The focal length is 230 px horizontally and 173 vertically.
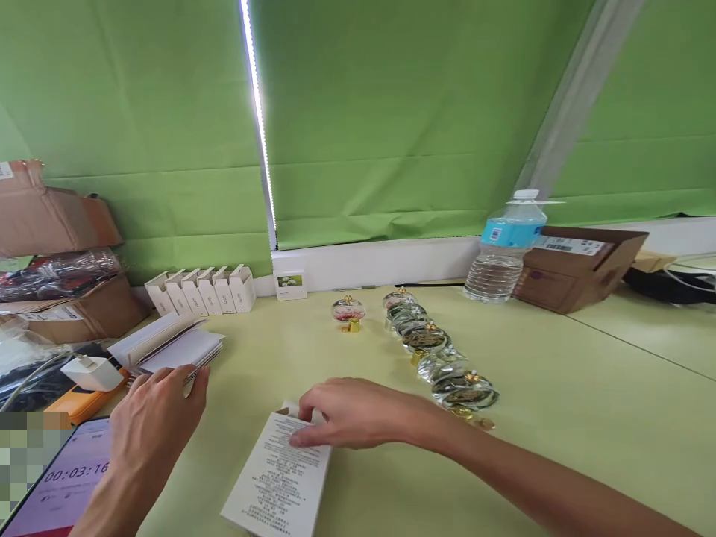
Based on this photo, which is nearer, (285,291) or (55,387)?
(55,387)

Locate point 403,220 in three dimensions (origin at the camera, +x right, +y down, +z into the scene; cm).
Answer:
(12.1, -18.3, 72.8)

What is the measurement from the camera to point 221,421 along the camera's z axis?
0.28m

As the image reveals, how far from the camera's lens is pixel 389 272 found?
683mm

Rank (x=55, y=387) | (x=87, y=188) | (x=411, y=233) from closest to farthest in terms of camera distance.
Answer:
(x=55, y=387) → (x=87, y=188) → (x=411, y=233)

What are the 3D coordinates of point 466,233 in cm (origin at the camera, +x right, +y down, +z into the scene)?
(30.8, -14.2, 81.4)

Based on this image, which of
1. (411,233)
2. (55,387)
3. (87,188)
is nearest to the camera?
(55,387)

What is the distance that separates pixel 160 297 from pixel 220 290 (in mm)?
133

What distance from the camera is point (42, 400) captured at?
0.24 metres

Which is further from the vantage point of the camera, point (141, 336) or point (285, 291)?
point (285, 291)

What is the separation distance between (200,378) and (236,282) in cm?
27.5

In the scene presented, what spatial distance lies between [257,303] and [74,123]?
0.63m

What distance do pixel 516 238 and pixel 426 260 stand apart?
0.21m

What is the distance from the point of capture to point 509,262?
0.61 meters

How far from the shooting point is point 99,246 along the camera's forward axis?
1.165 feet

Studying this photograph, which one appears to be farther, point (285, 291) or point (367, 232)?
point (367, 232)

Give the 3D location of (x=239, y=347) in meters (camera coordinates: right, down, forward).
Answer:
(-0.222, 0.199, 0.404)

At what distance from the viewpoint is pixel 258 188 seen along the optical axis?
464 mm

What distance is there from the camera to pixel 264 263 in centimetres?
53.8

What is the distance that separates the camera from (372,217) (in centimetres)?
69.6

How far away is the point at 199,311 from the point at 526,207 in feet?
2.40

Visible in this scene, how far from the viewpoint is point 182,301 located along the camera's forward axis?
1.482 feet

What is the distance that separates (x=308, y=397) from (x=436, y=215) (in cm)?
68.9
